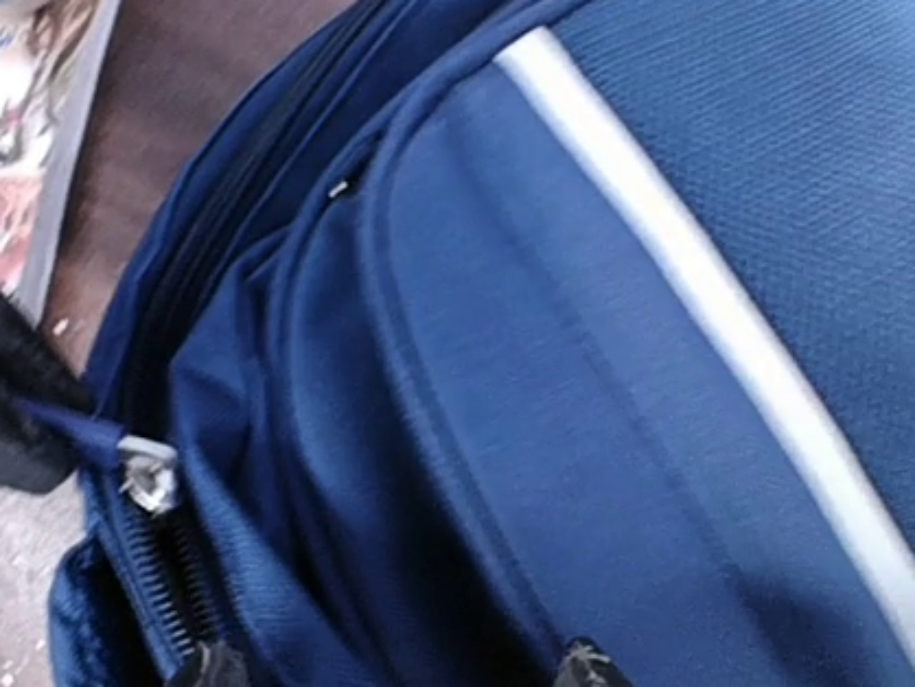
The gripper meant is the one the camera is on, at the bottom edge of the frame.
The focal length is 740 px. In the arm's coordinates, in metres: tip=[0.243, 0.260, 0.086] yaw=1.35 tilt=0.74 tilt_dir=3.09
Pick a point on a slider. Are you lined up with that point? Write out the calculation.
Slider: pixel (143, 471)
Spot straight below the gripper: (410, 657)
Gap right in the picture ~ -0.041 m
Gap up in the picture ~ 0.030 m
Picture right, in the arm's axes = (cos(yaw), sin(yaw)) = (cos(1.35), sin(1.35)) = (0.219, 0.976)
Picture up, in the arm's axes = (-sin(yaw), cos(yaw)) = (-0.976, 0.219)
Move = gap right * picture right + gap up * picture up = -0.041 * (0.219, 0.976) + 0.030 * (-0.976, 0.219) = (-0.038, -0.033) m
Goal = tip + move = (0.243, 0.260) + (-0.038, -0.033) = (0.205, 0.227) m
Length of the move = sqrt((-0.038)**2 + (-0.033)**2) = 0.050 m
Lined up (within 0.02 m)? 0.050 >= 0.02, so no
